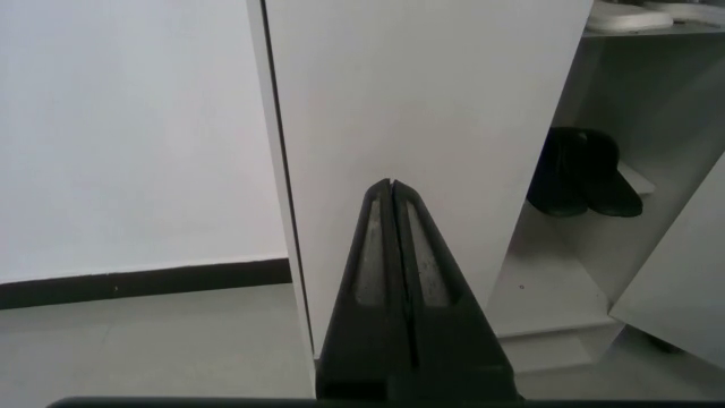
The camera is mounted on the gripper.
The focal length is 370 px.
Operator: Given point column 182, row 366 and point column 659, row 294, return the one closer to the camera.
Robot: point column 659, row 294
Operator: Check which of point column 33, row 111 and point column 82, row 322 is farther from the camera.
Robot: point column 82, row 322
Operator: Judging from the image, how far is point column 659, row 294 from point column 204, row 347 in m? Leave out the unit.
Robot: 0.780
